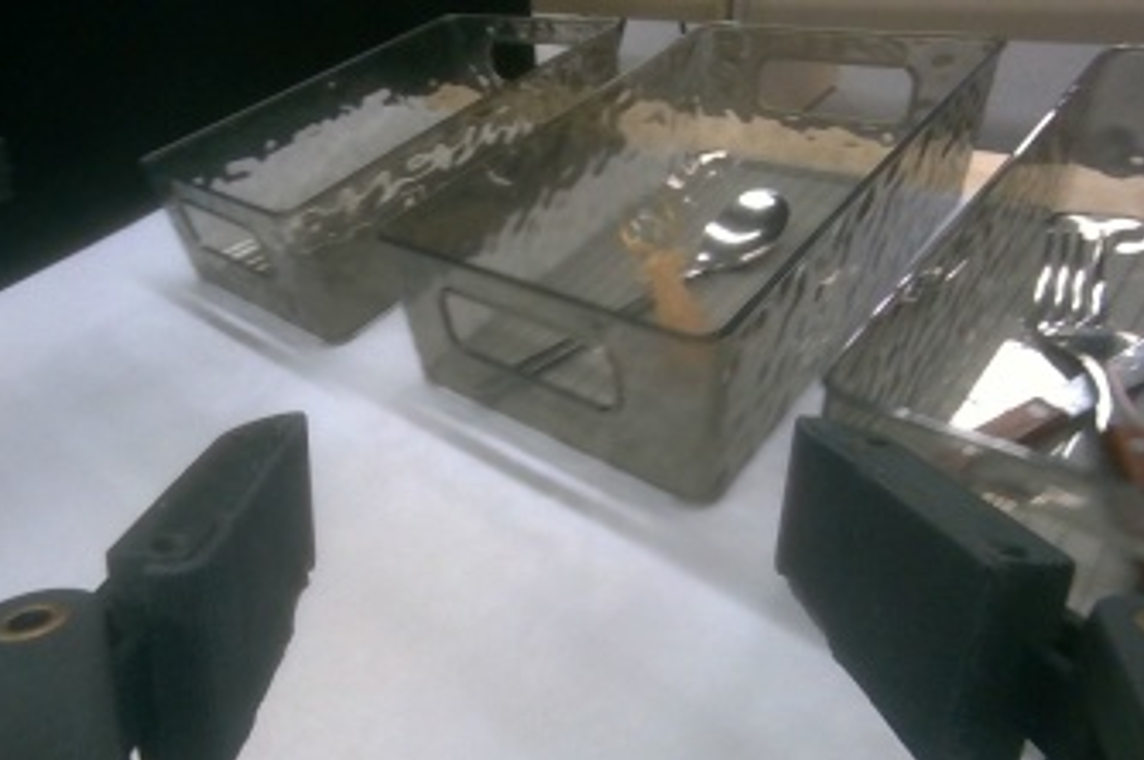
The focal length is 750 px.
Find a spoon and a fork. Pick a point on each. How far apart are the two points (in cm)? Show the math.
Spoon: at (738, 234), depth: about 35.7 cm
Fork: at (1070, 326), depth: about 29.6 cm
Difference across the image: about 12.4 cm
Depth difference = 35.7 - 29.6 = 6.1 cm
Straight-line distance = sqrt(difference across the image^2 + depth difference^2) = sqrt(12.4^2 + 6.1^2) = 13.8 cm
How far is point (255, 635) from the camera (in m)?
0.077
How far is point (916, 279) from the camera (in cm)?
21.9
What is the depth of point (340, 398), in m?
0.349
